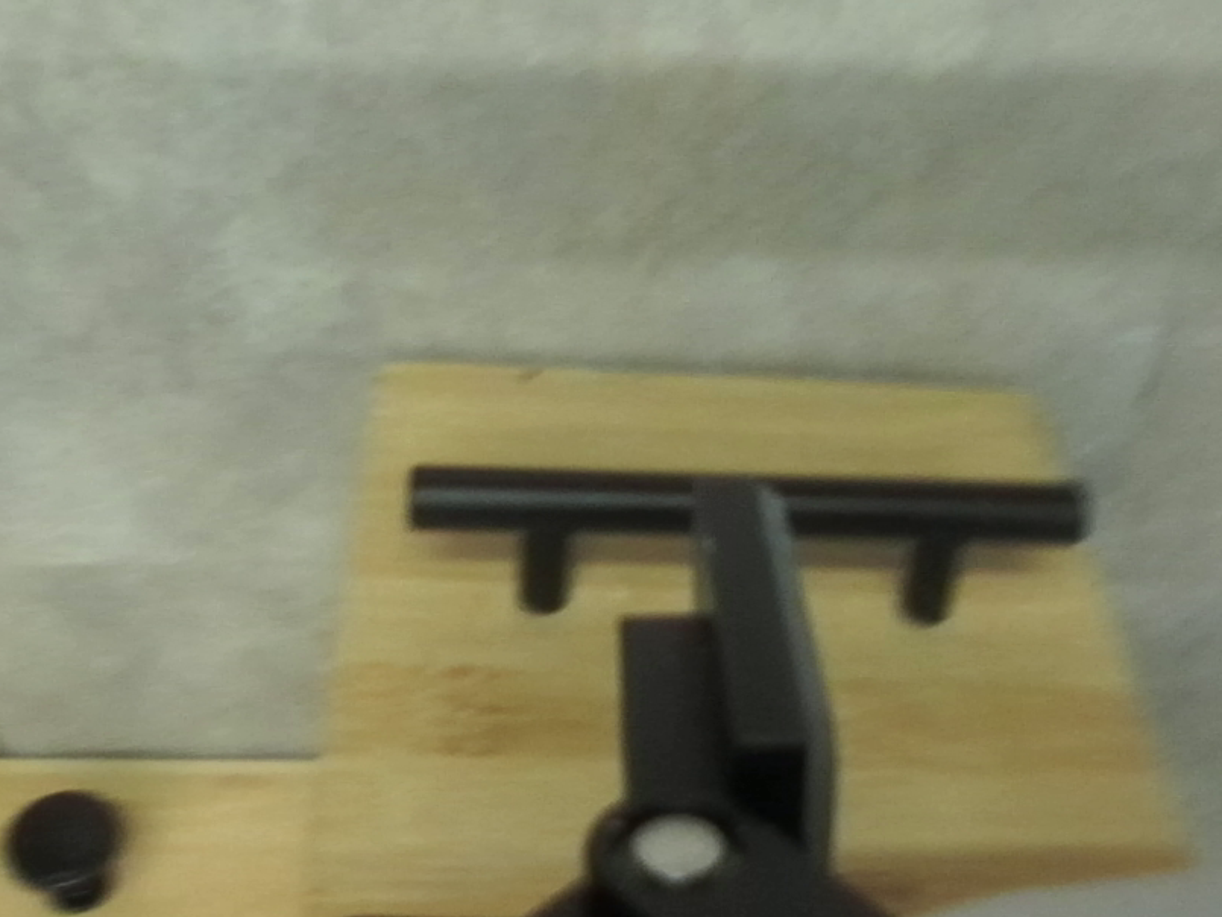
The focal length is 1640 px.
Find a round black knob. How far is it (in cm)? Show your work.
Location: (62, 837)
Edge pixels: (47, 898), (75, 789)
Apparent size = √((75 - 47)² + (898 - 789)²) = 113 px
Real size ≈ 3.0 cm
Distance from the camera = focal length × real size / apparent size = 1640 × 3.0 / 113 = 43.5 cm
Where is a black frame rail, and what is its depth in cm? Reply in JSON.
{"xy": [548, 506], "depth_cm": 31.1}
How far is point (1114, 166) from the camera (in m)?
0.35
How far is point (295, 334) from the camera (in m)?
0.38
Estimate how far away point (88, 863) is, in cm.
43.5
